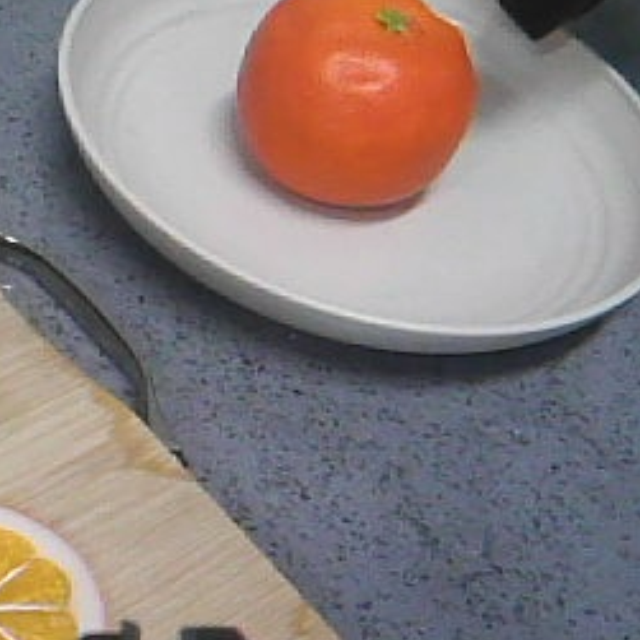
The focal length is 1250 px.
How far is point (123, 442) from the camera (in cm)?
29.9
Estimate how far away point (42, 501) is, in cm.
28.4
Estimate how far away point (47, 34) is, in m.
0.437
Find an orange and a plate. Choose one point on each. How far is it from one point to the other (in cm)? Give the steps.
Orange: at (355, 85), depth ≈ 36.1 cm
Plate: at (549, 223), depth ≈ 41.1 cm
Offset in the image plane ≈ 7.8 cm
Depth offset = 41.1 − 36.1 = 5.0 cm
Straight-line distance = √(offset in the image plane² + depth offset²) = √(7.8² + 5.0²) = 9.3 cm
